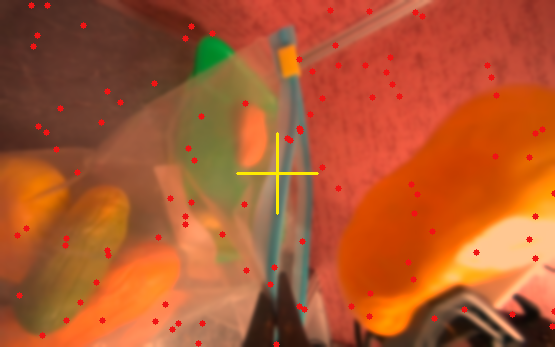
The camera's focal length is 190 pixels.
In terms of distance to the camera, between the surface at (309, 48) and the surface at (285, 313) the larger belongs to the surface at (309, 48).
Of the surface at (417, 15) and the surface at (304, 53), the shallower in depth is the surface at (417, 15).
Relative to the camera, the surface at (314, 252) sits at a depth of 0.768 metres.
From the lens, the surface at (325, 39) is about 0.612 metres away.
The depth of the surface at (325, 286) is 0.764 metres.
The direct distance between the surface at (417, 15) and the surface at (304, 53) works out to 0.314 metres.
